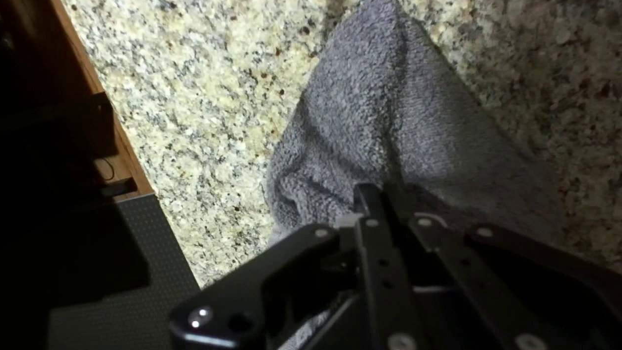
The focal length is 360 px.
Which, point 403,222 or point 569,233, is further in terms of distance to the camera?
point 569,233

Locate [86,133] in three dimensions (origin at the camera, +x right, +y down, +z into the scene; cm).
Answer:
(-84.4, -15.7, 137.6)

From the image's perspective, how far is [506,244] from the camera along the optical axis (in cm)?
11.5

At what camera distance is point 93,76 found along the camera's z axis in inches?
51.13

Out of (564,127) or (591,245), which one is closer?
(564,127)

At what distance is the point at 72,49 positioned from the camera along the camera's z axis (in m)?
1.276

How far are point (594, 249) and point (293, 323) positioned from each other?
32.7 cm

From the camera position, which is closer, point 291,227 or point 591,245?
point 291,227

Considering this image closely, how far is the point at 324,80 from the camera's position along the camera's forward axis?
0.621 ft

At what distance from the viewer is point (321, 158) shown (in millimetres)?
177

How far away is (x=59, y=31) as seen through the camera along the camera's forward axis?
1.260 m

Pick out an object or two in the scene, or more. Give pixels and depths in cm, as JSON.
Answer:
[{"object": "grey towel", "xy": [361, 95], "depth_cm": 16.9}, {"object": "speckled counter", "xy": [203, 95], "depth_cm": 32.1}]

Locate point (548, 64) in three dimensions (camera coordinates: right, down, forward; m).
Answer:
(0.177, -0.082, 0.269)

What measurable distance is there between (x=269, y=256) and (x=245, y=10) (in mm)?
241

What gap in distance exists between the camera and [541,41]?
10.41 inches

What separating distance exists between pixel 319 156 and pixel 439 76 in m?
0.075

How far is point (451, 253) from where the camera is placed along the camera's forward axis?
4.09 inches

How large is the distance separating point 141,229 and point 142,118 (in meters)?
1.317
